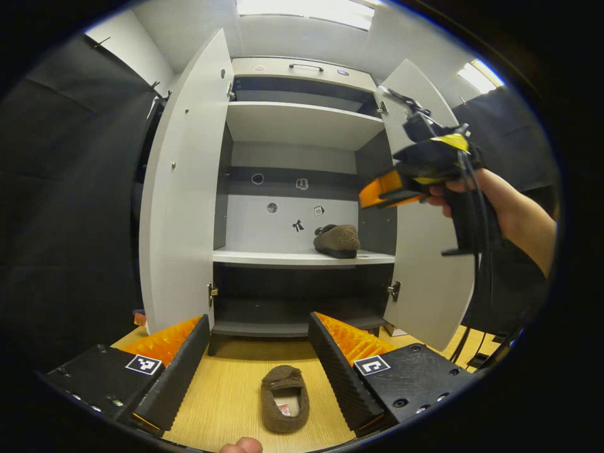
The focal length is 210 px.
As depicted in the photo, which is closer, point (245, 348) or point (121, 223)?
point (245, 348)

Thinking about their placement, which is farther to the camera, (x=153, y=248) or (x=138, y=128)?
(x=138, y=128)

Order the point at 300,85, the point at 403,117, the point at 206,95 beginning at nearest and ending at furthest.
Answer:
1. the point at 206,95
2. the point at 403,117
3. the point at 300,85

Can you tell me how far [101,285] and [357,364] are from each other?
87.0 centimetres

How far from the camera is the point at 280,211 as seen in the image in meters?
0.73

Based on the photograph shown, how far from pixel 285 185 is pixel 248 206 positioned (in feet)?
0.53

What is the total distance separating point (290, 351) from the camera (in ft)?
1.59

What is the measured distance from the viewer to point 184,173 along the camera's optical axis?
23.6cm

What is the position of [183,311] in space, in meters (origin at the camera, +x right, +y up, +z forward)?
(-0.171, -0.147, 0.237)

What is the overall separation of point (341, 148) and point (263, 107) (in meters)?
0.38

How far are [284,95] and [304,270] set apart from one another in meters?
0.73

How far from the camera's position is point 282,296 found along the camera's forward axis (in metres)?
0.68

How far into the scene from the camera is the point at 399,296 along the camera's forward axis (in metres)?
0.45

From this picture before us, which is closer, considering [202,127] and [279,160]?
[202,127]

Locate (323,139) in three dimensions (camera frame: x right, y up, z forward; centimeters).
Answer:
(9.2, 35.9, 67.8)

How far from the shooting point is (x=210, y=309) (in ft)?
1.27

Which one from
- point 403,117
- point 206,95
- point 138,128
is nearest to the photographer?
point 206,95

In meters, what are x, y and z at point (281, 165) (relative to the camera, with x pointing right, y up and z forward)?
(-0.071, 0.263, 0.724)

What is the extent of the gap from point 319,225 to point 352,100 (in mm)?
563

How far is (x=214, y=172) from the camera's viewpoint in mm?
402

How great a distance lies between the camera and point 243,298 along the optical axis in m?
0.62

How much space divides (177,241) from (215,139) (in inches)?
11.21

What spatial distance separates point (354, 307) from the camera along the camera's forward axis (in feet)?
1.88
